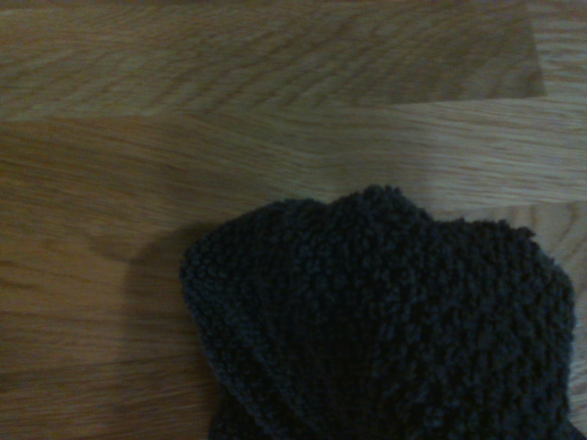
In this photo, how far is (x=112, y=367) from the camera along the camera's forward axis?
20.8 centimetres

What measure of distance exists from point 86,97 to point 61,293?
3.08 inches

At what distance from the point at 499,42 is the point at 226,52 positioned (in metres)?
0.12

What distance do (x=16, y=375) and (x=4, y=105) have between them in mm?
103

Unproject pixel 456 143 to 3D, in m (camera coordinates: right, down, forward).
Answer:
(0.070, -0.031, 0.241)

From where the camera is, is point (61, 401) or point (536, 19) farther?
point (536, 19)

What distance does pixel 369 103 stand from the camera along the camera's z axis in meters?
0.24

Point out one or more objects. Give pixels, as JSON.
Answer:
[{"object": "knitted cloth", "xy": [385, 321]}]

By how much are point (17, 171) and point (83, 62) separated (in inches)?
2.00

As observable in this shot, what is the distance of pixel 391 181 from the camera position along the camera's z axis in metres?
0.23

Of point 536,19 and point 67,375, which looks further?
point 536,19

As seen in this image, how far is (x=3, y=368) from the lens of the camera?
0.20 meters

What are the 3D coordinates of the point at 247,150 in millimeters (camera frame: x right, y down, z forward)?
(-20, -26, 229)

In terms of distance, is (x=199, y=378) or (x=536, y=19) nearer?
(x=199, y=378)

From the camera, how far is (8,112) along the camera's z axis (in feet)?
0.72

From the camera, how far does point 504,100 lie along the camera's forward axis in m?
0.25

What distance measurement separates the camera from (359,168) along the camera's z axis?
9.20 inches

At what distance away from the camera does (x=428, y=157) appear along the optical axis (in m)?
0.24
